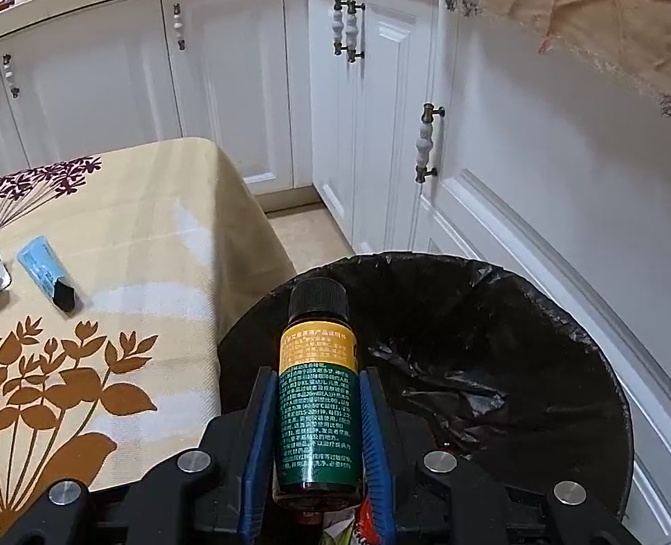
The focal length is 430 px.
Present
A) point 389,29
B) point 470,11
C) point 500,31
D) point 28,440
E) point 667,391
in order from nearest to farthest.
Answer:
point 28,440 → point 667,391 → point 470,11 → point 500,31 → point 389,29

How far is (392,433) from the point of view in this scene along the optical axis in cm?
8.9

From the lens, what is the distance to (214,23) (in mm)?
866

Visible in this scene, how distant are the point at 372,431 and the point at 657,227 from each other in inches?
12.31

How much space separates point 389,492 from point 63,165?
1.182ft

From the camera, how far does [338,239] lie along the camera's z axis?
118.8cm

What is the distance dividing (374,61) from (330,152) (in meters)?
0.383

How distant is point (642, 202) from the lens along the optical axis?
276 millimetres

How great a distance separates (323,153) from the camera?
1099 mm

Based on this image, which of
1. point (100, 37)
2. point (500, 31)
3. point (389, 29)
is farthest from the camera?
point (100, 37)

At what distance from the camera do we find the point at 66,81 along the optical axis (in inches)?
31.84

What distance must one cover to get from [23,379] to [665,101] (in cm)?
37.7

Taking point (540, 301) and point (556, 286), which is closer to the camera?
point (540, 301)

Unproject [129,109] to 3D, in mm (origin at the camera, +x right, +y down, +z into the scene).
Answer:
(-511, -411, 926)

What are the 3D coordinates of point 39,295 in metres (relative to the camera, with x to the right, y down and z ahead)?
(-0.159, 0.012, 0.191)

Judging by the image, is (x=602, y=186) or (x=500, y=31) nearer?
(x=602, y=186)

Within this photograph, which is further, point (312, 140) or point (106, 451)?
point (312, 140)

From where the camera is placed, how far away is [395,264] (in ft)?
1.072

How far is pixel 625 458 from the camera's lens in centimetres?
19.1

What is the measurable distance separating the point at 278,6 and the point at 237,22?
0.107m

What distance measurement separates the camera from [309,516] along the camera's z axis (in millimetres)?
270

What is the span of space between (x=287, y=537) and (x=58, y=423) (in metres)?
0.196

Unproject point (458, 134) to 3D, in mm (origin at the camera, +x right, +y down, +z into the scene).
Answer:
(157, -175, 510)
